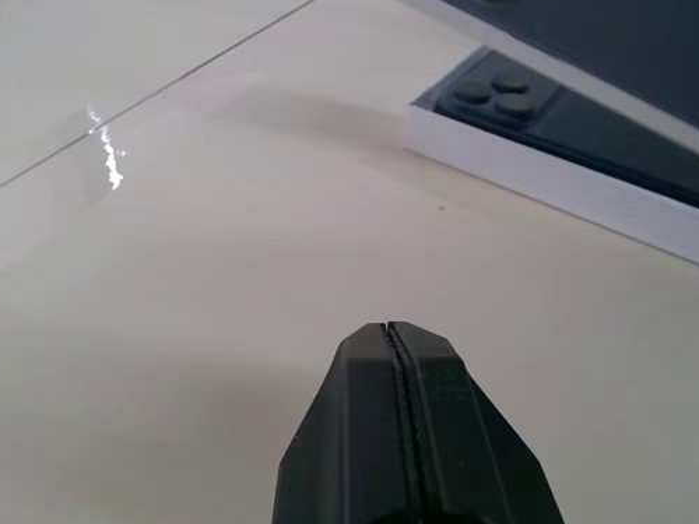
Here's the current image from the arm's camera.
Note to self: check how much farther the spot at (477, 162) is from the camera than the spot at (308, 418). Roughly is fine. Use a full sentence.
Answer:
The depth of the spot at (477, 162) exceeds that of the spot at (308, 418) by 0.14 meters.
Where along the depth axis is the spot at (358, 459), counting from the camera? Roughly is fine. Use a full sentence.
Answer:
In this image, the depth of the spot at (358, 459) is roughly 0.06 meters.
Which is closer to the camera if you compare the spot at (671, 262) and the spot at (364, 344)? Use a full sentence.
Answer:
In the depth comparison of the spot at (671, 262) and the spot at (364, 344), the closer one is the spot at (364, 344).
